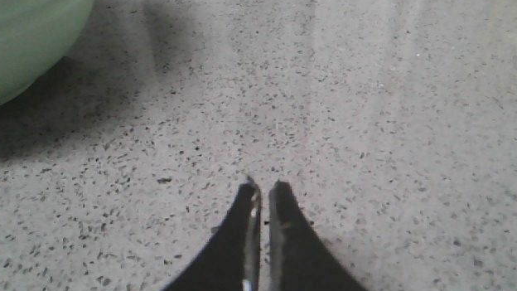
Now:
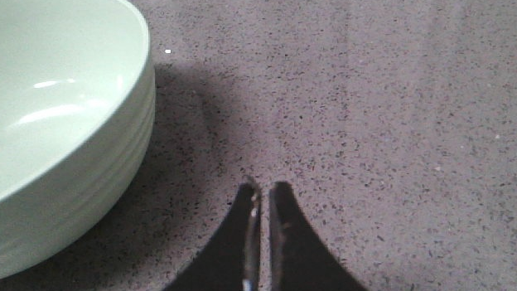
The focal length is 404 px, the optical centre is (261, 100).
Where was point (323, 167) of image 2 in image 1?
[277, 67]
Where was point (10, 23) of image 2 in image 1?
out of view
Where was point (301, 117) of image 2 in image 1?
[257, 32]
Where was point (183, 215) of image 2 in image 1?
[120, 101]
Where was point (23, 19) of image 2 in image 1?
out of view
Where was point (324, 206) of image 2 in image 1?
[275, 96]
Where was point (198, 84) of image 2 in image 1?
[152, 6]
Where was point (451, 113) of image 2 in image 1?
[408, 31]
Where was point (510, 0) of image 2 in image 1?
out of view
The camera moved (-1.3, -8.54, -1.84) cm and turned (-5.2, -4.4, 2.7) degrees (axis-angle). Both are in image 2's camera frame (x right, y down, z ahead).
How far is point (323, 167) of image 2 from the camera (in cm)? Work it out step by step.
Match in image 1: (277, 67)
Lens distortion: small
Corrected for the turn = (277, 67) rotated by (5.2, 4.4, -2.7) degrees = (306, 28)
Disparity in y = 28 - 167 = -139 px
Pixels from centre = 28 - 100 = -72 px
Depth = (focal length * move down - pixels from centre * move ahead) / disparity = (404 * (-8.54) - (-72) * (-1.84)) / (-139) = (-3450.16 - 132.48) / (-139) = -3582.64 / (-139) = 25.8 cm
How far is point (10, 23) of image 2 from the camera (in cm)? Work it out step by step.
Match in image 1: out of view, so can't triangulate
Depth by eye: about 28.6 cm
